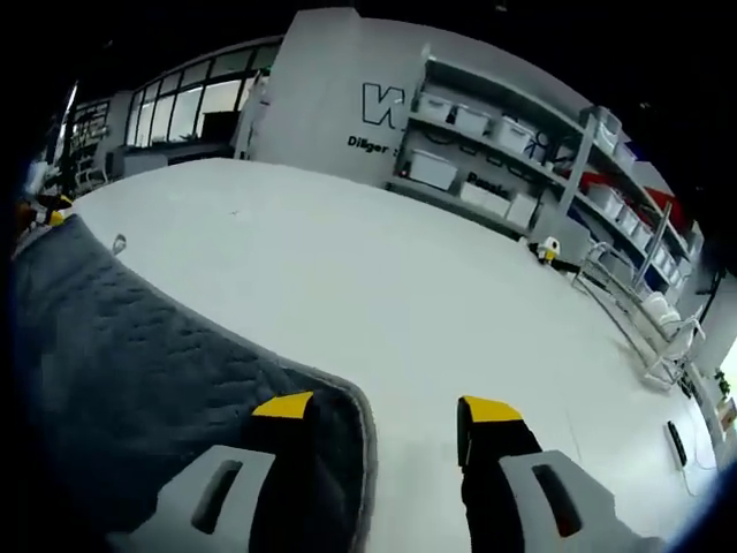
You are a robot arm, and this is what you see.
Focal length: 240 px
From this vantage point, how far off is the spot at pixel x=352, y=97 (meters)?
Answer: 1.94 m
From this vantage point, how far off is the spot at pixel x=534, y=277 (meters)?
Answer: 0.50 m
From this vantage point, how far off is the spot at pixel x=536, y=411 (meters)?
Answer: 0.16 m
From this vantage point, how far off is the spot at pixel x=564, y=348 (meters)?
Answer: 0.26 m
From this vantage point, how far off is the spot at pixel x=576, y=327 (meters)?
Answer: 0.34 m
From this vantage point, how far off is the spot at pixel x=317, y=107 (meters)?
Answer: 2.00 m
Checking: how far is the spot at pixel x=534, y=277 from the spot at pixel x=564, y=348 (meters)?
Answer: 0.28 m
